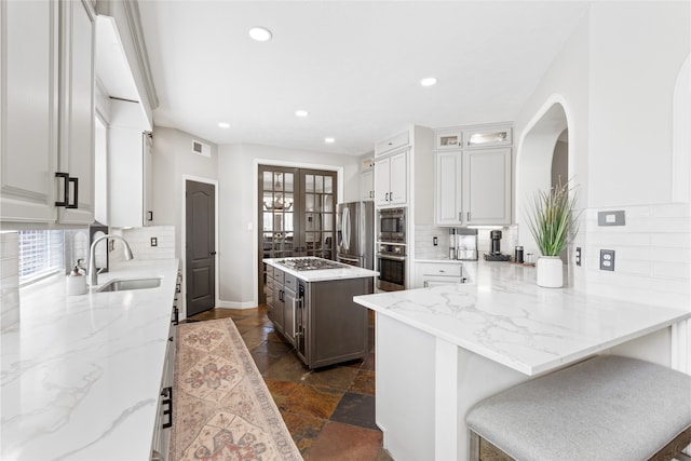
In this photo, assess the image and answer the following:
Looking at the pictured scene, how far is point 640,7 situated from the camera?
1509mm

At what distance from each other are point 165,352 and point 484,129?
4004 millimetres

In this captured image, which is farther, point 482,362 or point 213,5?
point 213,5

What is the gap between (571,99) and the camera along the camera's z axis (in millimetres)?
2043

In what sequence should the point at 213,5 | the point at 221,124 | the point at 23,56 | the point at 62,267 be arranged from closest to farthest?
the point at 23,56 → the point at 213,5 → the point at 62,267 → the point at 221,124

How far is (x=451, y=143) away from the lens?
3996 mm

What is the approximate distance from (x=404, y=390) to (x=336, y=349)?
133 centimetres

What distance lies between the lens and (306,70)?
257cm

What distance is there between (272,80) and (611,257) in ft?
9.02

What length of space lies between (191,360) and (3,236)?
1.91m

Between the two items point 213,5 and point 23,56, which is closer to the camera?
point 23,56

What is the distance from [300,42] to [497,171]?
9.08ft

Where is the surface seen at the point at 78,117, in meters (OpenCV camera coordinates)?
(-1.00, -0.42, 1.16)

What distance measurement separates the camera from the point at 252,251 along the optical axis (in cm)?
479

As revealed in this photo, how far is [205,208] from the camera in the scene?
14.9 ft

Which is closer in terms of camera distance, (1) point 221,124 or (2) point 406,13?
(2) point 406,13

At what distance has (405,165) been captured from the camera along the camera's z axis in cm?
410

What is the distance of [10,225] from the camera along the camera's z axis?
0.78 m

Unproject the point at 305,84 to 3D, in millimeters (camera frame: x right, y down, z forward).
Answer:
(-368, -1323, 2824)

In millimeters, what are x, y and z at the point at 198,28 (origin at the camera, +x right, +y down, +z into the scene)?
(-955, -1308, 2016)

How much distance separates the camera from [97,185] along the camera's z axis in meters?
2.73

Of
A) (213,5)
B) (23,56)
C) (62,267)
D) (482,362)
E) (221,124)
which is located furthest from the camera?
(221,124)

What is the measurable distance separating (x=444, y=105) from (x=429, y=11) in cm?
156
